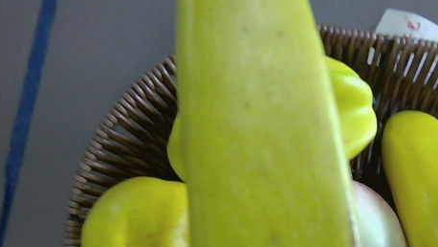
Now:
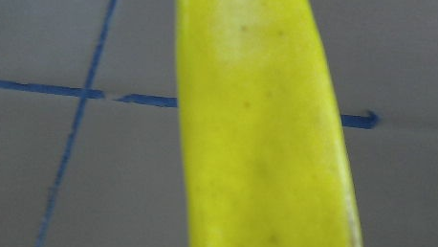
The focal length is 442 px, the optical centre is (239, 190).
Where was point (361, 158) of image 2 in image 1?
out of view
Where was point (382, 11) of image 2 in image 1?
out of view
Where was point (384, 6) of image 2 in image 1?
out of view
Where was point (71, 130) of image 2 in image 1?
out of view
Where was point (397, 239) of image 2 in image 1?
out of view
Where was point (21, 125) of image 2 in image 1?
out of view
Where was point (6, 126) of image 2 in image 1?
out of view
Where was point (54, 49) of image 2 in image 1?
out of view
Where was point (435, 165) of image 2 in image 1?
out of view
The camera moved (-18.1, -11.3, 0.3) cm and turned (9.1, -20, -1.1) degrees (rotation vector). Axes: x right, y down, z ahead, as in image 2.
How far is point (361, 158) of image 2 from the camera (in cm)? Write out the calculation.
Match in image 1: out of view, so can't triangulate
Depth: about 35.8 cm
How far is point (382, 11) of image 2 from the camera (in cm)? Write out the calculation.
Match in image 1: out of view, so can't triangulate
Depth: about 38.3 cm
